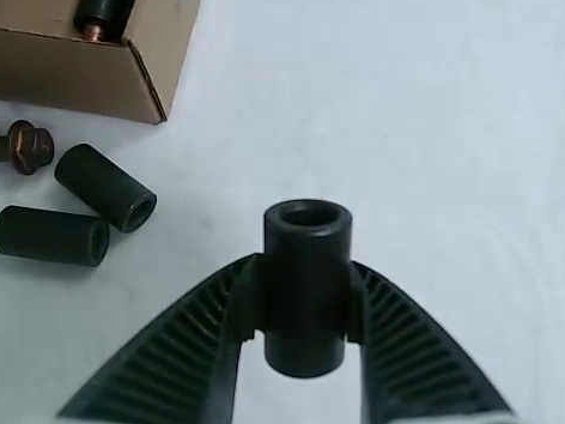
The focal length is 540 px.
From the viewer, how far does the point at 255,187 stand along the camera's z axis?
214 mm

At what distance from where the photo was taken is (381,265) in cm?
20.1

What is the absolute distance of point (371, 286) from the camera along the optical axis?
119mm

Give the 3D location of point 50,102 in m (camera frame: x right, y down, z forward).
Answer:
(-0.094, -0.045, 0.226)

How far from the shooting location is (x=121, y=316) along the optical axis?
199 mm

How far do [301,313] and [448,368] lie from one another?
3.9cm

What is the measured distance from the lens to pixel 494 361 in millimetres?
189

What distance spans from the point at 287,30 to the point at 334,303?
0.155m

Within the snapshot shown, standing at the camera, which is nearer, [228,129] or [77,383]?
[77,383]

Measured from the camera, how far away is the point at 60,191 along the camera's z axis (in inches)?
8.49

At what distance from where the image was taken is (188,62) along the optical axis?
234 mm

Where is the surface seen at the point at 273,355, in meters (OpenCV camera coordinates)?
(-0.002, 0.034, 0.130)

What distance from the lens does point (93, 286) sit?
7.99 inches

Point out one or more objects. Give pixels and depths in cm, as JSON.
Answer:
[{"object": "black sleeve", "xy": [307, 297], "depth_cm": 12.1}, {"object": "white table", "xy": [491, 76], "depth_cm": 22.8}, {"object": "cardboard box", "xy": [59, 64], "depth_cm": 19.8}]

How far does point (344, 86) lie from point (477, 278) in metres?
0.096

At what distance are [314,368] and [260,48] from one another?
0.154 m

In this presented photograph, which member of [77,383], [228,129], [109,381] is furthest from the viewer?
[228,129]

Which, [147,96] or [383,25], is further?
[383,25]
